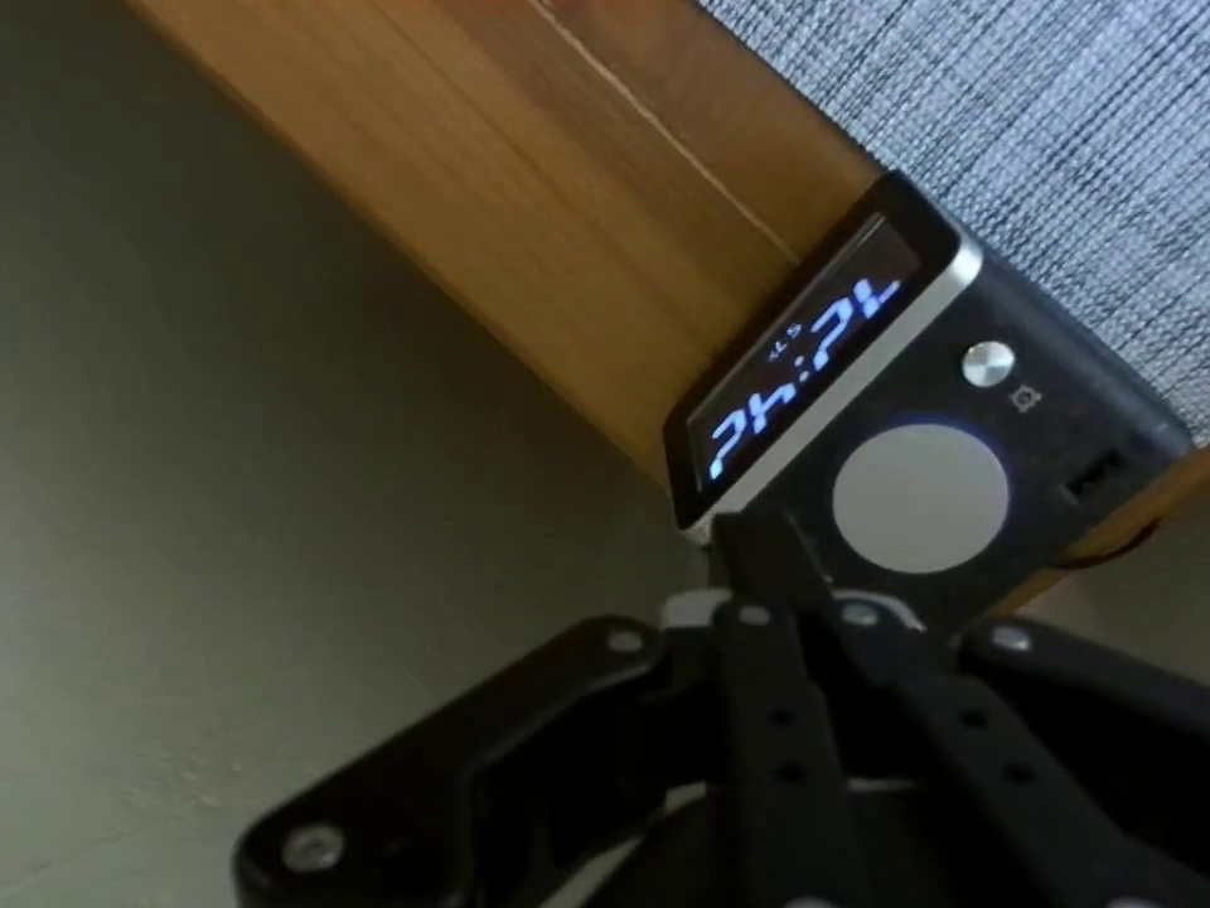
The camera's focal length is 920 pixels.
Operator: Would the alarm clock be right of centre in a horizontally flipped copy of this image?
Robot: No.
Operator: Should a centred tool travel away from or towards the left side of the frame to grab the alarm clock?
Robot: Away from.
